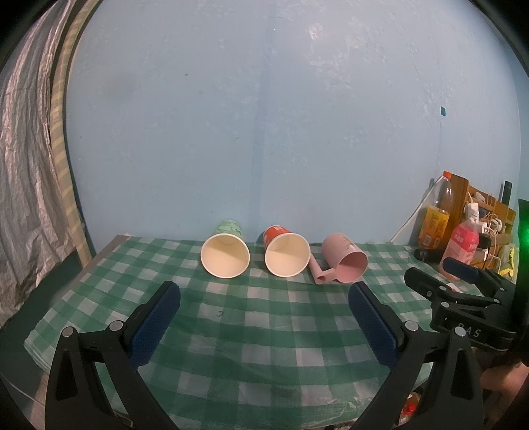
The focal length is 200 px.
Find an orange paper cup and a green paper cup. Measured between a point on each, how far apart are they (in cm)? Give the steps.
Orange paper cup: pixel (287, 251), depth ≈ 40.5 cm
Green paper cup: pixel (224, 254), depth ≈ 39.8 cm
Offset across the image ≈ 12.5 cm
Depth offset = 40.5 - 39.8 = 0.7 cm
Straight-line distance = √(offset across the image² + depth offset²) = √(12.5² + 0.7²) = 12.5 cm
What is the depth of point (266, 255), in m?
0.391
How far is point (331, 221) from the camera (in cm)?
50.7
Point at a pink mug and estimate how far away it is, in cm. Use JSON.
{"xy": [335, 248], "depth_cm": 39.2}
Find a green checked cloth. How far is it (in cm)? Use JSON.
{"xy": [256, 350], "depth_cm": 22.9}
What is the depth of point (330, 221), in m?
0.507
